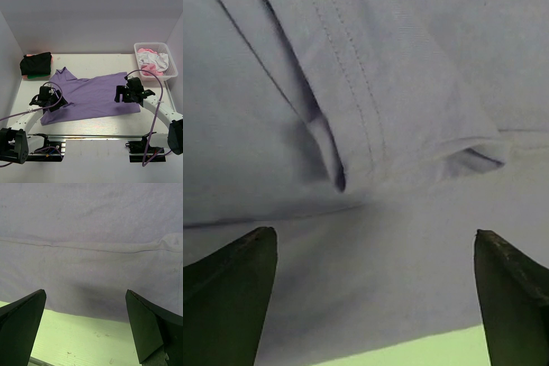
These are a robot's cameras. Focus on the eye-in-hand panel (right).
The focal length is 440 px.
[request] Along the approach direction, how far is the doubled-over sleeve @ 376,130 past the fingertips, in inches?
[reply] 1.7 in
